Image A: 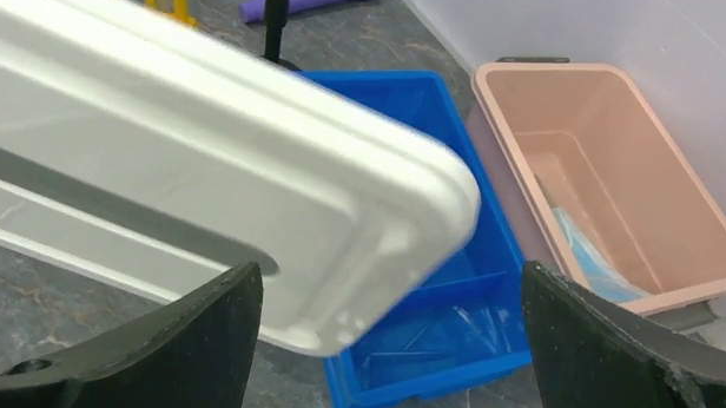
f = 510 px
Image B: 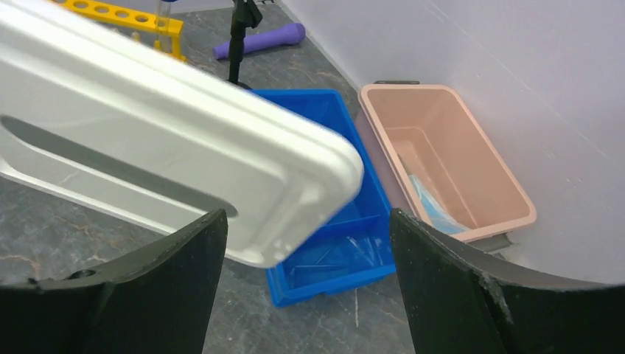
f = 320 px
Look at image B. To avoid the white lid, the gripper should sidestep right.
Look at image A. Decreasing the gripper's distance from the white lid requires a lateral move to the left.
